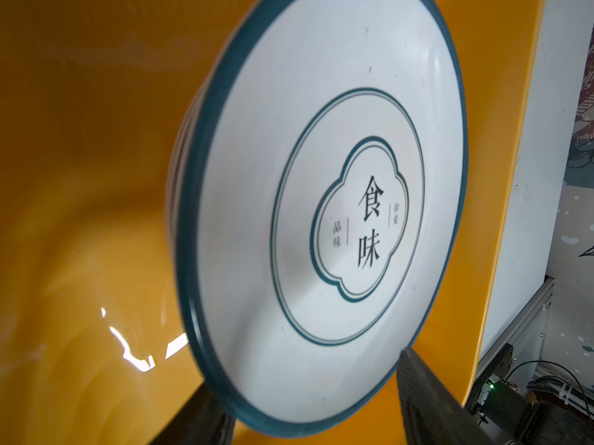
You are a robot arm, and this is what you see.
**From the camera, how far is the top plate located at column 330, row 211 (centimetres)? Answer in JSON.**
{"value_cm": 11.1}

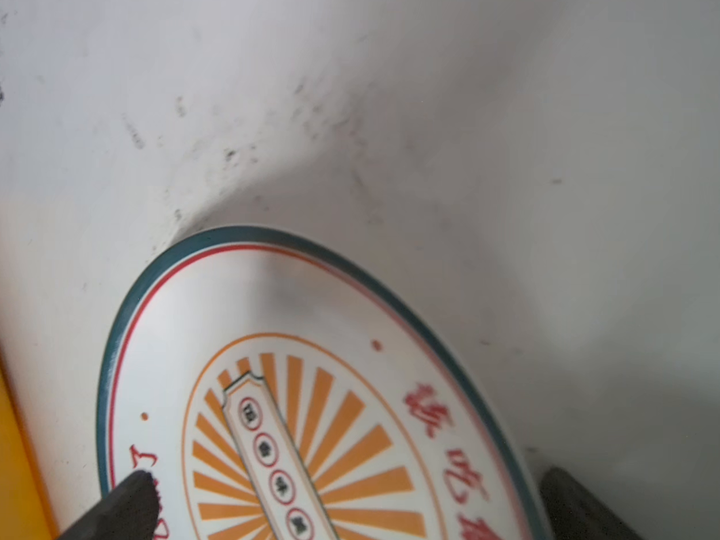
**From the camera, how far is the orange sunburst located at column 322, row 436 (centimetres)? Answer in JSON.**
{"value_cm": 11.9}

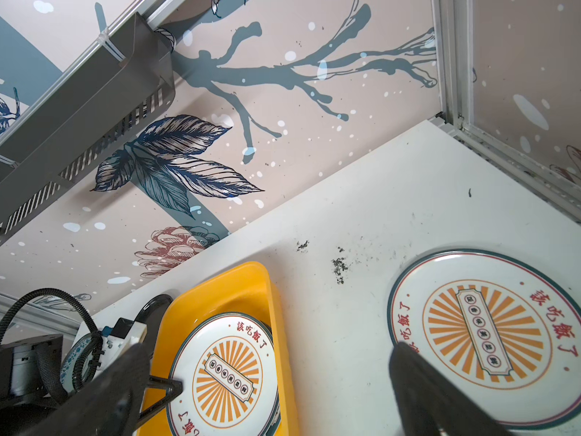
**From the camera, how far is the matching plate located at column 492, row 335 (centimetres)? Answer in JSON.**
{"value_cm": 30.2}

